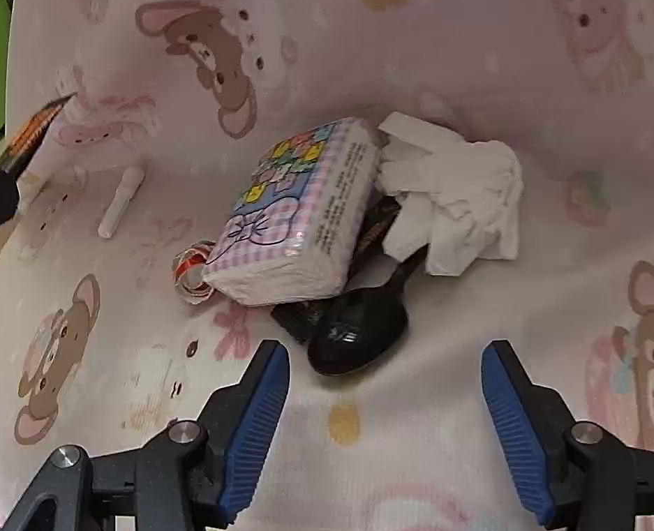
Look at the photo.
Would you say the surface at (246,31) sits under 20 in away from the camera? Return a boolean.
True
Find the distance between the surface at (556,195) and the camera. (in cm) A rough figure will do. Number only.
16
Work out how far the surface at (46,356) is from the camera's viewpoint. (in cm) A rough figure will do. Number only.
19
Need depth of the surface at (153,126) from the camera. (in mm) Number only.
235
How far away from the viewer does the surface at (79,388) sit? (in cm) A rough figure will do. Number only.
17
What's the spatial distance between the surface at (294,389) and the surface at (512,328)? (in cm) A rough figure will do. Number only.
8
